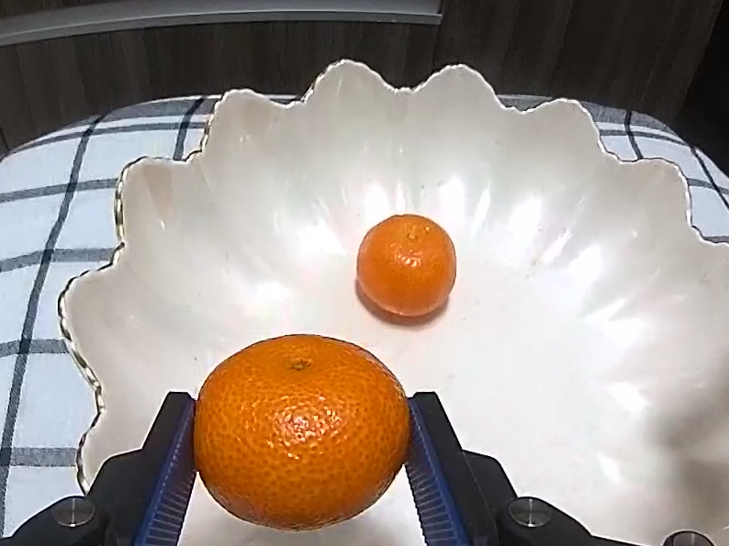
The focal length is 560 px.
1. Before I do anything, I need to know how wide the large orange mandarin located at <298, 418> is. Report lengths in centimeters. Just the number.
4.2
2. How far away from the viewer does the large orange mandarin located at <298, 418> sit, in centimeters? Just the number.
9.9
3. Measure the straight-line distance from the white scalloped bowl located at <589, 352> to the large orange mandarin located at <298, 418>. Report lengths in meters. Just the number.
0.201
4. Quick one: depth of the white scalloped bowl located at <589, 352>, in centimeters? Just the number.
24.2
